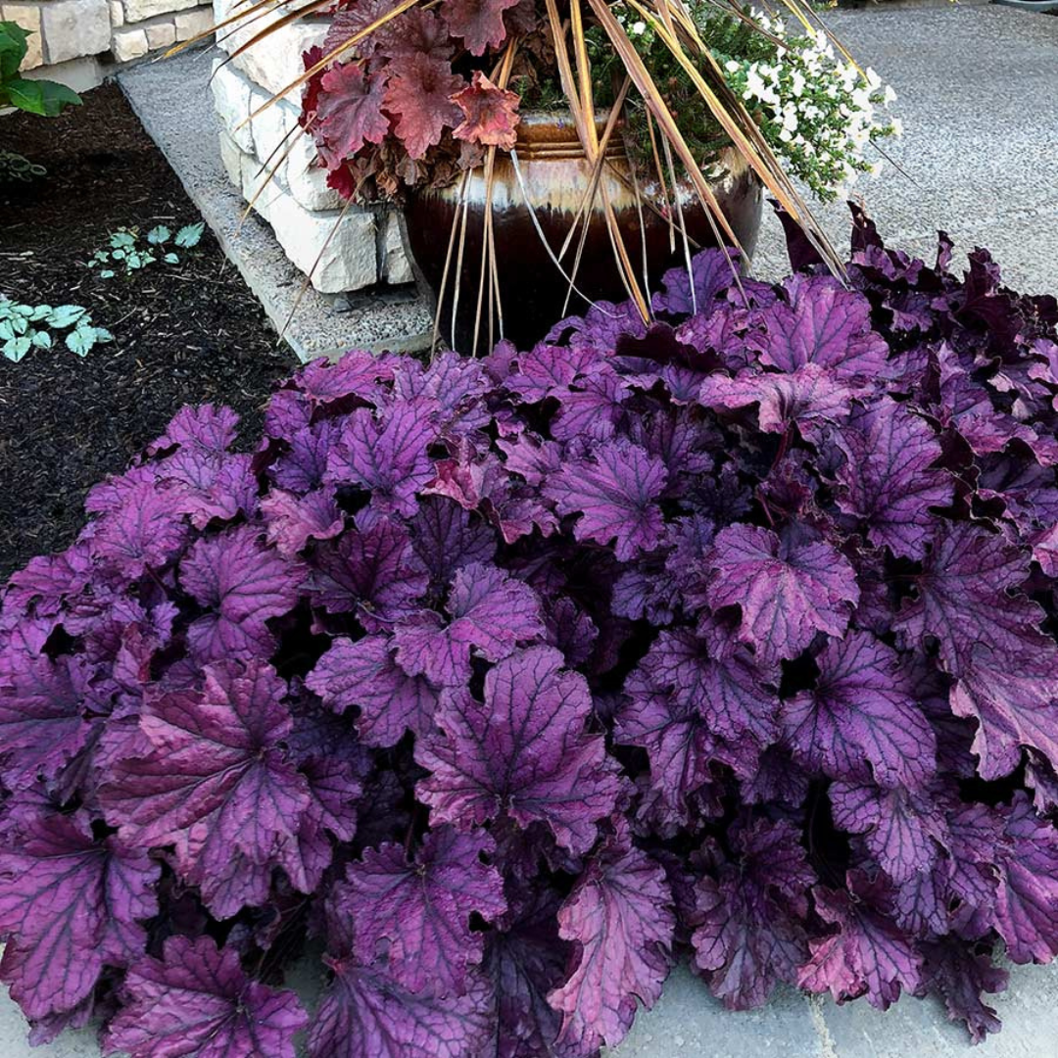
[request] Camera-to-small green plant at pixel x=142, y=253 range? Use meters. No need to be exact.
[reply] about 2.2 meters
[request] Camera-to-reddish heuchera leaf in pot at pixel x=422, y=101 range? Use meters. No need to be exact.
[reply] about 1.7 meters
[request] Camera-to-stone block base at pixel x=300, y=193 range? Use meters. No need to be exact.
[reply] about 2.0 meters
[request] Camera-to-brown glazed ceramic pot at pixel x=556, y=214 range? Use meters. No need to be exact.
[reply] about 1.7 meters
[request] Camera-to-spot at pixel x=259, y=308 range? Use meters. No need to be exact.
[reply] about 2.1 meters
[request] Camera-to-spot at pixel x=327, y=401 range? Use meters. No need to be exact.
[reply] about 1.5 meters
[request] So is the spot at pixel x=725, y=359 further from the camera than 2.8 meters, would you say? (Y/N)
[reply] N
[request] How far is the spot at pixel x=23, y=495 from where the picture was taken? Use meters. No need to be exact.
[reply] about 1.8 meters
